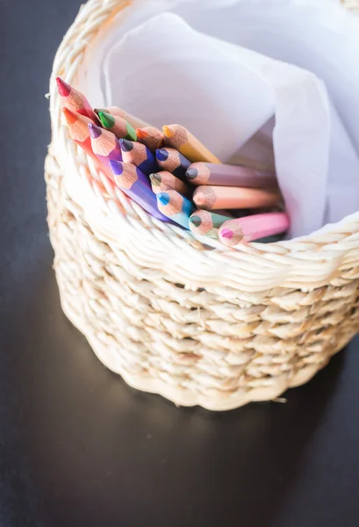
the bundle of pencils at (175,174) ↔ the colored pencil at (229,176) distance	2.8 centimeters
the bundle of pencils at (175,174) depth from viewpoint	29.9 centimeters
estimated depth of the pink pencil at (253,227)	30.5 centimeters
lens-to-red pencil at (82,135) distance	27.9 centimeters
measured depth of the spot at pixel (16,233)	41.0 centimeters
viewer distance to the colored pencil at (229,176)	32.0 centimeters
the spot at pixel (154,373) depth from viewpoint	35.9 centimeters
